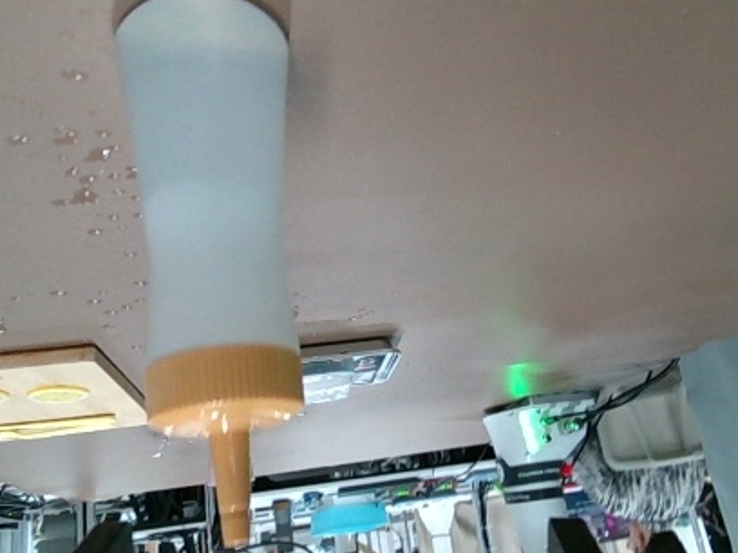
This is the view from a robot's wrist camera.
Find an orange nozzle. Give the pixel, then the depth in mm. It may not be in the frame, in which case answer "can't see it". Answer: x=232, y=487, 240 millimetres
What's the z-distance of the spot at x=281, y=364 from the camera? Measure in mm. Answer: 237 millimetres
